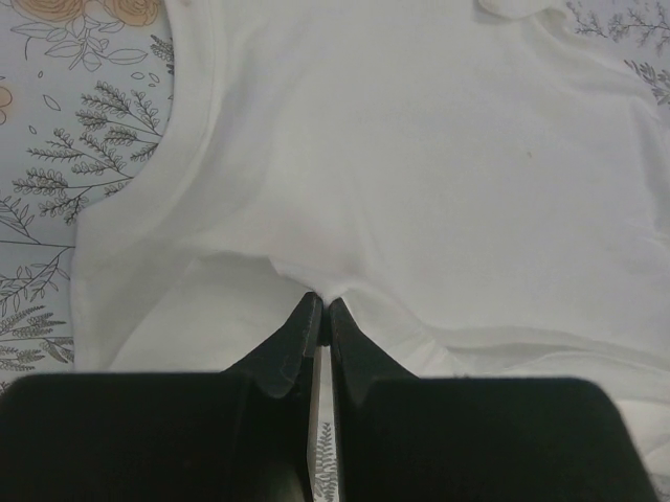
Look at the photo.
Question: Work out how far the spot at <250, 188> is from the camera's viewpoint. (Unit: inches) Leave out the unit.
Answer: 10.2

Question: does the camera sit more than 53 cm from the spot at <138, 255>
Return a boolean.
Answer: False

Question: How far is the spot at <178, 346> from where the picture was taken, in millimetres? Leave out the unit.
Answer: 255

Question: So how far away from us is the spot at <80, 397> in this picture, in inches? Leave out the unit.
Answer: 1.3

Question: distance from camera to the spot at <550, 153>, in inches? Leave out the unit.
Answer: 13.7

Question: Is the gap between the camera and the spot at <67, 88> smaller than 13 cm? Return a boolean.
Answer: False

